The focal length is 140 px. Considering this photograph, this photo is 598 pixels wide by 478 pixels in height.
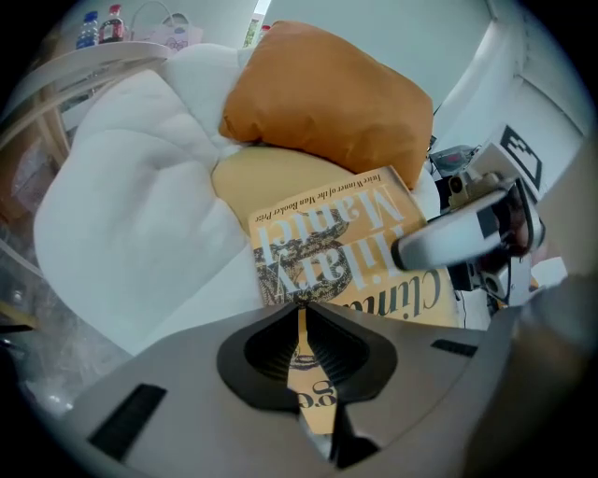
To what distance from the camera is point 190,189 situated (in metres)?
0.121

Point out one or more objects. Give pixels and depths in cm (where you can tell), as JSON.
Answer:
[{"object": "orange cushion", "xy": [327, 102]}, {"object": "yellow cushion", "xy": [262, 182], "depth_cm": 20.0}]

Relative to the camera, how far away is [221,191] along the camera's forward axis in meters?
0.167

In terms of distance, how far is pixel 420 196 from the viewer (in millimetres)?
301

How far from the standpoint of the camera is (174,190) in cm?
10.4

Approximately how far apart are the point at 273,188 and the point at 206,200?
0.316 feet

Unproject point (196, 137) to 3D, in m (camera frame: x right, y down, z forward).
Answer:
(-0.154, -0.148, 0.153)

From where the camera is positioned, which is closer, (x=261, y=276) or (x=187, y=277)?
(x=187, y=277)

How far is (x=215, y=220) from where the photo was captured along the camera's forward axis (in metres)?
0.125

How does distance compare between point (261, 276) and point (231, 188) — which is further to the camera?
point (231, 188)

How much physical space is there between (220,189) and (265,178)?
0.234 feet

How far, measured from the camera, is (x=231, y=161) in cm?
21.8

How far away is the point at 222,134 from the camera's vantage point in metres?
0.236

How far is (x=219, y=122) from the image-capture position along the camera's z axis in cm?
21.8

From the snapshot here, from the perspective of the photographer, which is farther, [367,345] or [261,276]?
[261,276]

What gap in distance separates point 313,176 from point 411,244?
0.695 feet

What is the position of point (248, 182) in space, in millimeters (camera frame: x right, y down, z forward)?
(-78, -81, 192)

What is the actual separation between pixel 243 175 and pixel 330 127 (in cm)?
18.5
